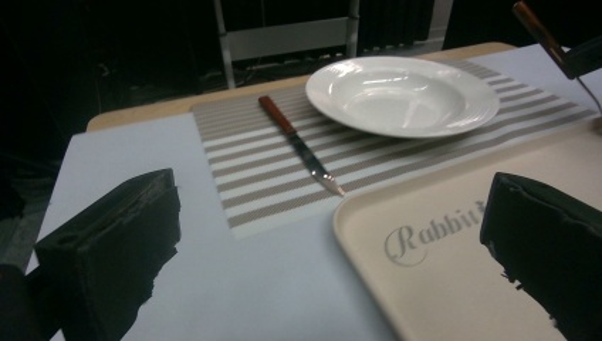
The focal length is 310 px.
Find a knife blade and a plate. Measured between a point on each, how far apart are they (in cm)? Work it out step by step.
Knife blade: at (318, 172), depth ≈ 29.2 cm
Plate: at (393, 95), depth ≈ 40.4 cm
Gap across the image ≈ 14.5 cm
Depth gap = 40.4 − 29.2 = 11.2 cm
Distance = √(gap across the image² + depth gap²) = √(14.5² + 11.2²) = 18.3 cm
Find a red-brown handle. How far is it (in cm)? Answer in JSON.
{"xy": [269, 104], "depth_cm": 39.0}
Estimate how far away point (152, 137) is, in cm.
35.6
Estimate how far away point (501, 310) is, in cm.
18.3
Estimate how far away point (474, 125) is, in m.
0.291
